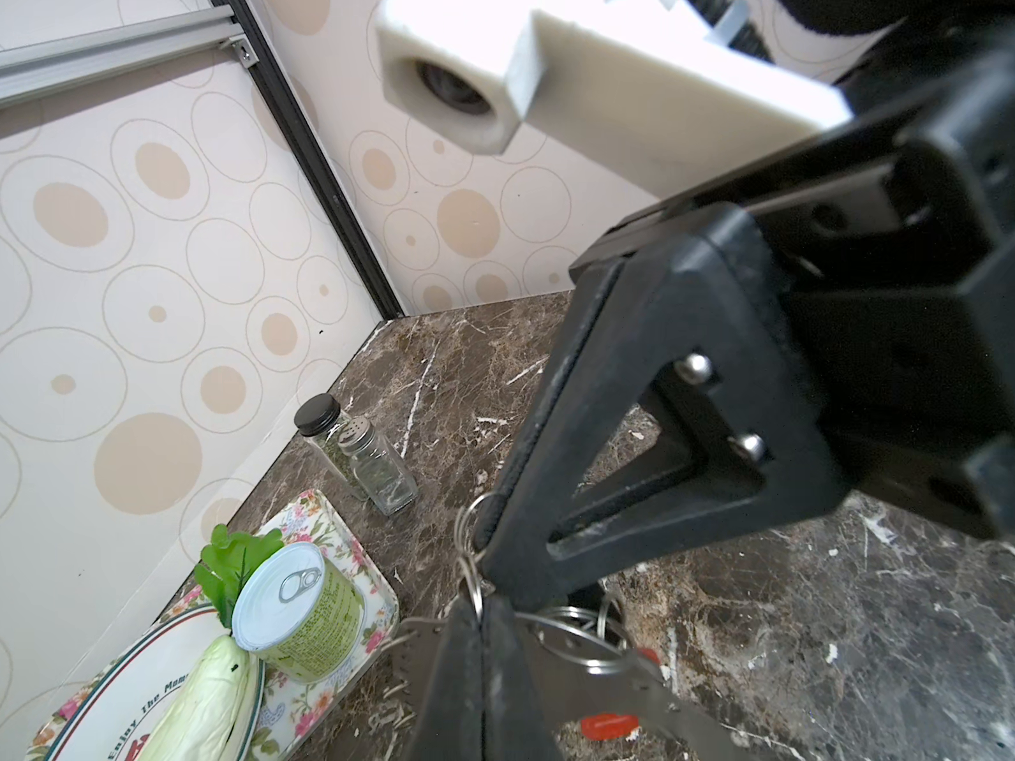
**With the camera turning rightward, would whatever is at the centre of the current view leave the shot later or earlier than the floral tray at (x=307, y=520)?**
later

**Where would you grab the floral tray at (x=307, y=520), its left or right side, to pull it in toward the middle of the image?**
right

